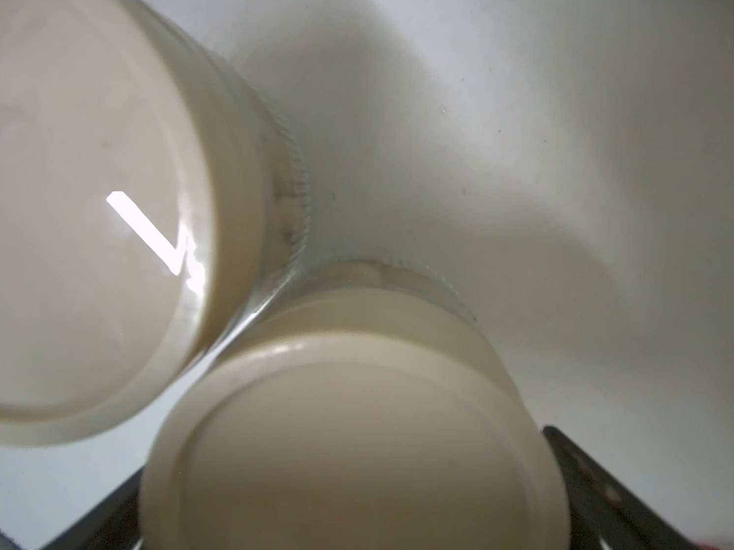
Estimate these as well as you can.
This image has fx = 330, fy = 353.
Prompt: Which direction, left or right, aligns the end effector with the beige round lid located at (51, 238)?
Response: Should be left.

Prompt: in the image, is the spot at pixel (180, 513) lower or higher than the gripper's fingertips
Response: The spot at pixel (180, 513) is lower in the image.

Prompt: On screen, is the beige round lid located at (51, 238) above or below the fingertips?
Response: The beige round lid located at (51, 238) appears above the fingertips in the photo.

